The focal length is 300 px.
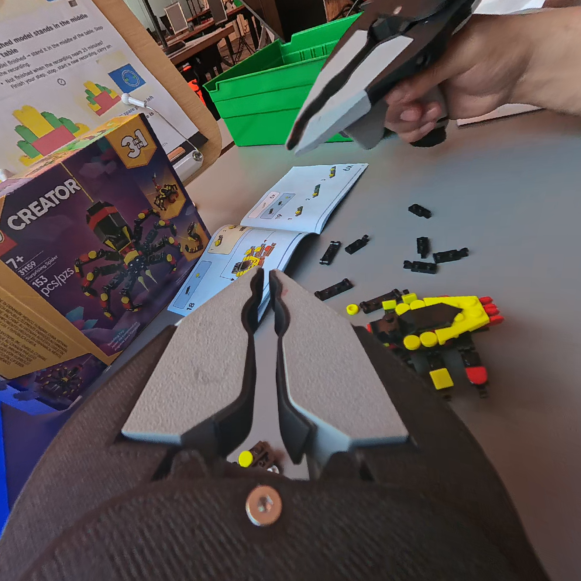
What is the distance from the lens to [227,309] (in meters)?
0.100

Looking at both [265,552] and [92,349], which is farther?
[92,349]

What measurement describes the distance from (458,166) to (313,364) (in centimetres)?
30.9

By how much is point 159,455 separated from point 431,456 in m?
0.056

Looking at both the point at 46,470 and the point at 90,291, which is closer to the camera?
the point at 46,470

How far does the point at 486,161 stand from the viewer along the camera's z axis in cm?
30.1

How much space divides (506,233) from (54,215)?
0.319m

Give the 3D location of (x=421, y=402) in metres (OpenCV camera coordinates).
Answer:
(0.031, 0.027, 0.073)

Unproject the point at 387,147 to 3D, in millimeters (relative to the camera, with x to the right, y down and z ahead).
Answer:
(115, -173, 376)

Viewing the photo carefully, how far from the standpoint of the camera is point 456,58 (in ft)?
0.744

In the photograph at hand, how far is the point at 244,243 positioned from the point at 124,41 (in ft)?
0.872

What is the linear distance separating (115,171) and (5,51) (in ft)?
0.576

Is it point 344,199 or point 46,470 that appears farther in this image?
point 344,199

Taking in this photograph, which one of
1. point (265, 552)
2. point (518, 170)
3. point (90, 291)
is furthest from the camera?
point (518, 170)

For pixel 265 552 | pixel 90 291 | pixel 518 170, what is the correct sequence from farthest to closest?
pixel 518 170 → pixel 90 291 → pixel 265 552

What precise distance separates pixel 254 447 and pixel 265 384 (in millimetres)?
41

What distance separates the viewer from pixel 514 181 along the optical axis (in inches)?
10.65

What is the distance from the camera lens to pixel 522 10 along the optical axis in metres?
0.397

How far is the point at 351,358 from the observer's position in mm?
85

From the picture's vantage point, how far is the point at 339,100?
22.7cm

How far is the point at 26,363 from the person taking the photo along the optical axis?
192 millimetres

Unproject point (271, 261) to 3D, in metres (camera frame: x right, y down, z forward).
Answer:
(-0.017, -0.024, 0.257)

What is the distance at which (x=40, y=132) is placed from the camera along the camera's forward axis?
258mm
